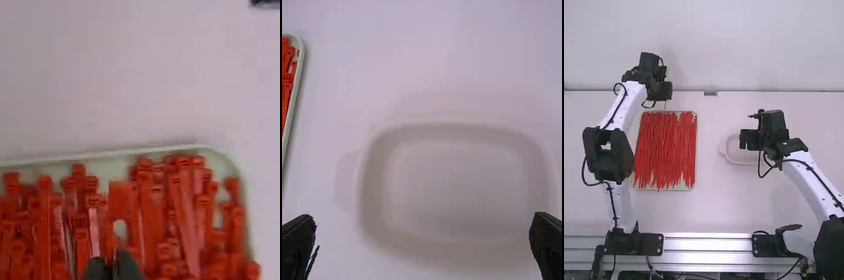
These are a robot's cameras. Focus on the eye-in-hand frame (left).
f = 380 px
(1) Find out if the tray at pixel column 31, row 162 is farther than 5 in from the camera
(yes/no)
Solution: Yes.
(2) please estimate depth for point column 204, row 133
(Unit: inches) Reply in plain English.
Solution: Point column 204, row 133 sits about 11.0 in away.
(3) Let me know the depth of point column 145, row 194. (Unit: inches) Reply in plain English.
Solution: It's roughly 10.0 in from the lens.
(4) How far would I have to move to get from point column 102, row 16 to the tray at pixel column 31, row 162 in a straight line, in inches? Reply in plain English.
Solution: approx 4.5 in
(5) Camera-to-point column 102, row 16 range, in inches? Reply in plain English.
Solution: Point column 102, row 16 sits about 10.7 in away.
